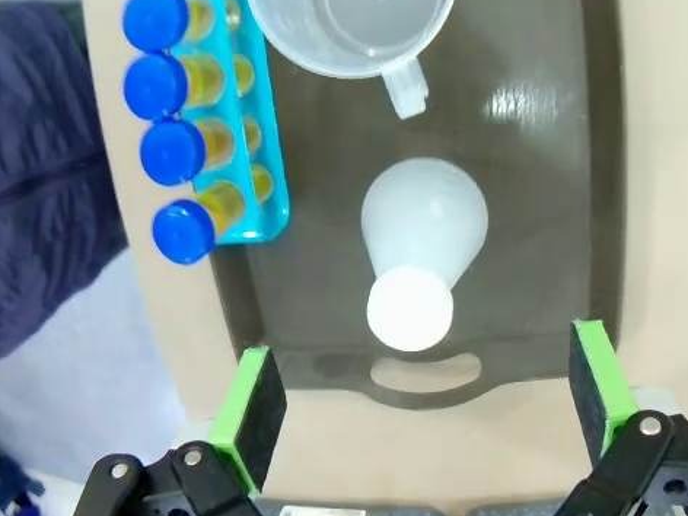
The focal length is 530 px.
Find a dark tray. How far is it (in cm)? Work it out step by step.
Pixel: (522, 66)
Edge pixels: (280, 126), (621, 126)
Apparent size = 621 − 280 = 341 px
Real size ≈ 22.5 cm
Depth = focal length × real size / apparent size = 530 × 22.5 / 341 = 35.0 cm
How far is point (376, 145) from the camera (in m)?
0.35
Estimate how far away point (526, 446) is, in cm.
41.6
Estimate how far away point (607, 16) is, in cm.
28.5
